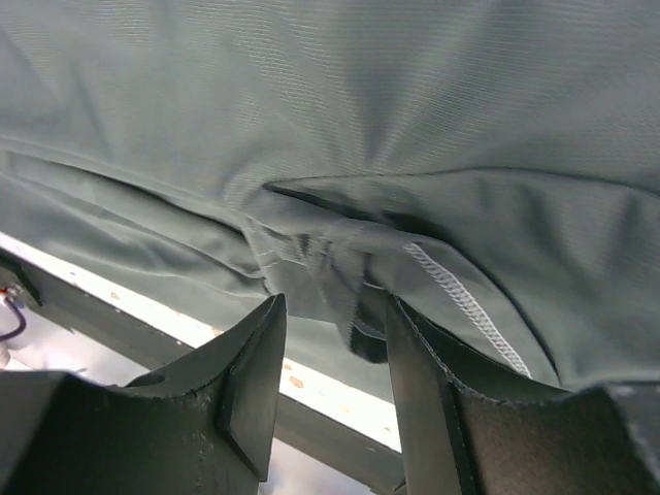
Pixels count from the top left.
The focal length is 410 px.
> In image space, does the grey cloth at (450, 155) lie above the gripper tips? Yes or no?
yes
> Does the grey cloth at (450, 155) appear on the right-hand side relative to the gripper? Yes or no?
yes
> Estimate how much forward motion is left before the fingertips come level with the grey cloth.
2.4 cm
